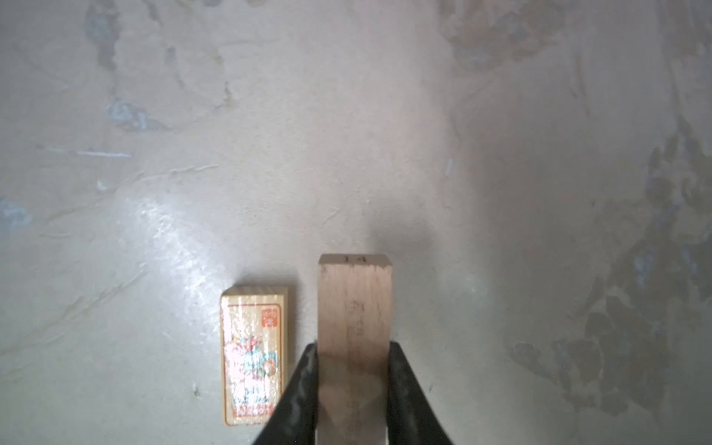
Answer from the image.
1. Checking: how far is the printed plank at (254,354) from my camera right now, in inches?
4.7 in
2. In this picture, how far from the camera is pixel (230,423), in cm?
11.9 cm
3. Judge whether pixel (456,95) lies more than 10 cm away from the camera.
yes
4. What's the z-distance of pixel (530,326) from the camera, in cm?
14.9 cm
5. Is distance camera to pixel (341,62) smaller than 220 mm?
yes
